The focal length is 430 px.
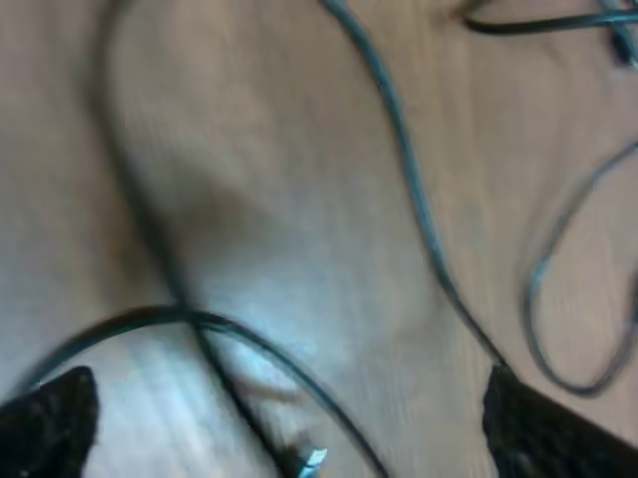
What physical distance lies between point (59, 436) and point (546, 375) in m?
0.272

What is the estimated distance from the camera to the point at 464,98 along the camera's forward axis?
215 millimetres

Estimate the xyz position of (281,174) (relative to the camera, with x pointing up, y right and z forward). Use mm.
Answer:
(25, -15, 170)

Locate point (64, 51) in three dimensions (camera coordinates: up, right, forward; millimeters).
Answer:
(59, -79, 129)

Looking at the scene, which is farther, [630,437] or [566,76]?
[630,437]

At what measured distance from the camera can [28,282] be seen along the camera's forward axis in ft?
0.427

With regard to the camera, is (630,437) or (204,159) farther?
(630,437)

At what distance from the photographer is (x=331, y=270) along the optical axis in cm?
18.5

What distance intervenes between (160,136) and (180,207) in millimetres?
25

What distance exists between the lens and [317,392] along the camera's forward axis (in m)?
0.187

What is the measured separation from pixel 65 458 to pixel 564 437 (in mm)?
90

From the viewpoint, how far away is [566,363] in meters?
0.279

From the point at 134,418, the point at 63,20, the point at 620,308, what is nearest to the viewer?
the point at 63,20

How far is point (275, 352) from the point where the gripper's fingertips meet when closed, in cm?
8.2

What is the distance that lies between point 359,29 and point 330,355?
5.47 inches

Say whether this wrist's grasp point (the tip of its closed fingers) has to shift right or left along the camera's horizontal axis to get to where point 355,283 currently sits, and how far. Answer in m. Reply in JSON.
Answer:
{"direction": "right", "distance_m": 0.022}

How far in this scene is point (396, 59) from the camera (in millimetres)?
192

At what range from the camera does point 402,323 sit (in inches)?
8.18

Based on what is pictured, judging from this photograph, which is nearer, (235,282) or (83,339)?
(83,339)

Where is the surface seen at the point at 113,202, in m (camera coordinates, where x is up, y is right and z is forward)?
(0.012, -0.068, 0.140)

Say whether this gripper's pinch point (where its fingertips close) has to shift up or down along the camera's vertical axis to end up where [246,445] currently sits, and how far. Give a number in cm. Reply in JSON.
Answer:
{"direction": "down", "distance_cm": 5.0}

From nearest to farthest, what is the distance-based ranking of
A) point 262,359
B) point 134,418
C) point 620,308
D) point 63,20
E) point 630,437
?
point 63,20
point 134,418
point 262,359
point 620,308
point 630,437

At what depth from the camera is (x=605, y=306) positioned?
0.967 ft

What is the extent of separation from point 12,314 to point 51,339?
14mm

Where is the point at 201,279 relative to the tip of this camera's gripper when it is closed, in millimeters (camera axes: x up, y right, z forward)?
(19, -37, 62)

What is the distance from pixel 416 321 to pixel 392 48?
127 mm

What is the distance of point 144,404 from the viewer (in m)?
0.151
